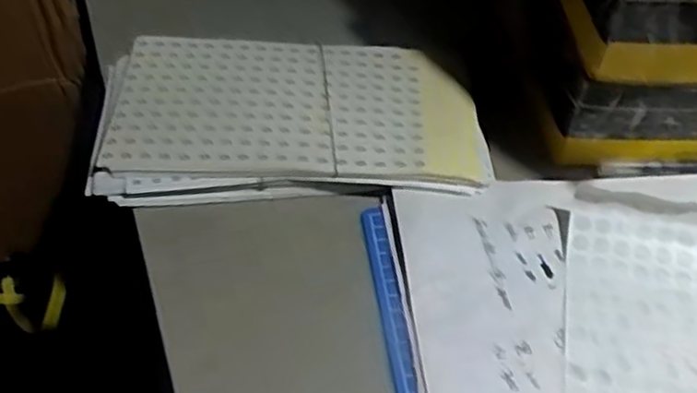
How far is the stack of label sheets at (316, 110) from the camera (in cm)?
46.7
